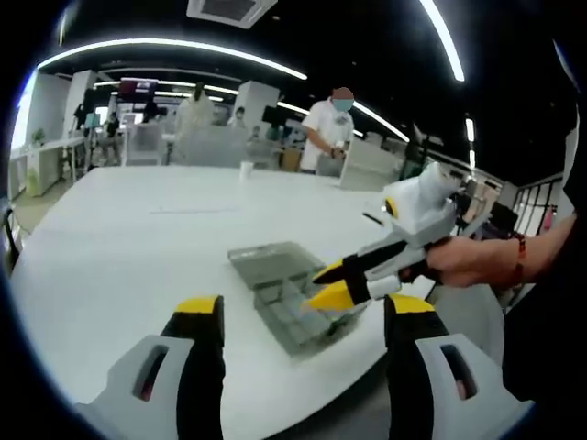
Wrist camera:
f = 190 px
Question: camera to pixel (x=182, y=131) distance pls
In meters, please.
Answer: 1.832

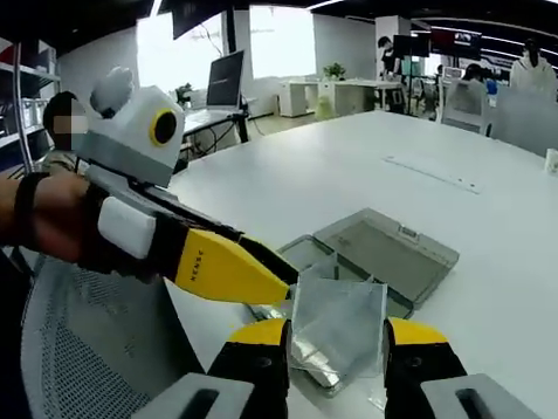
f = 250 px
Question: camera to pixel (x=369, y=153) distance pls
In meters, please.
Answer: 0.655

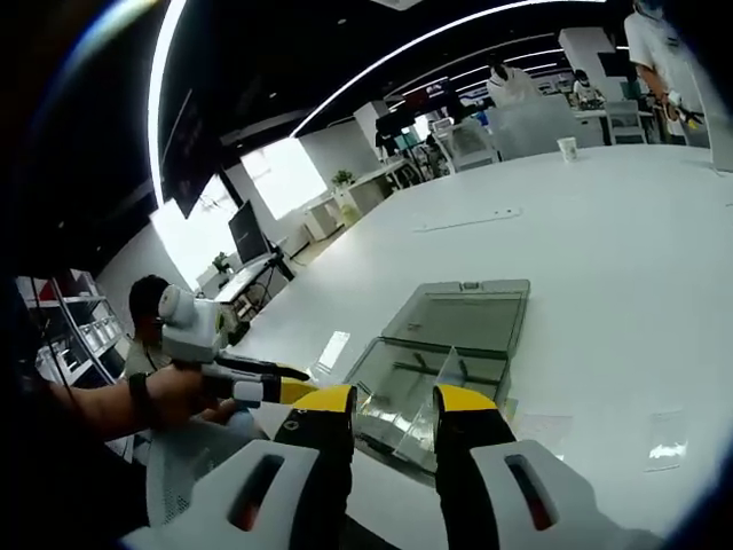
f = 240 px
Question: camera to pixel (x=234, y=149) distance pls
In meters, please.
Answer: 3.711

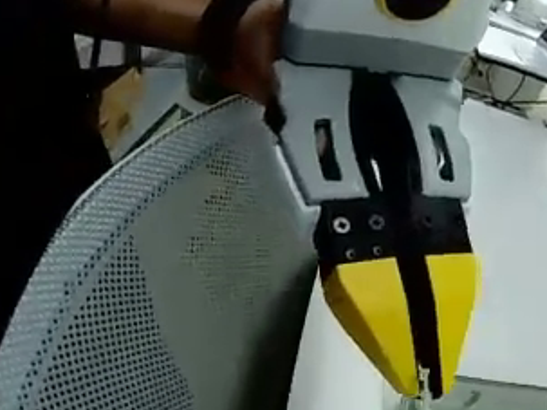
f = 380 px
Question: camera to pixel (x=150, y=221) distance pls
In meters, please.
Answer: 0.217

